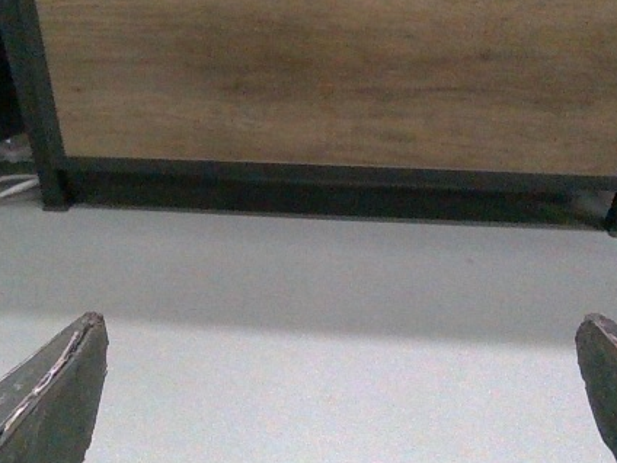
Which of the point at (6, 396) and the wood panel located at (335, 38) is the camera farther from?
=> The wood panel located at (335, 38)
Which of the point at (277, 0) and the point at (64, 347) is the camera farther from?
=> The point at (277, 0)
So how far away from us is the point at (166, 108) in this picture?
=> 100 cm
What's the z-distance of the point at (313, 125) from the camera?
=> 100 cm
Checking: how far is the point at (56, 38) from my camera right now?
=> 94 cm
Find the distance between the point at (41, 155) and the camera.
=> 107 cm
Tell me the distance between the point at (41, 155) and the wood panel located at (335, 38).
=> 59 cm
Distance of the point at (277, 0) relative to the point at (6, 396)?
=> 89 cm
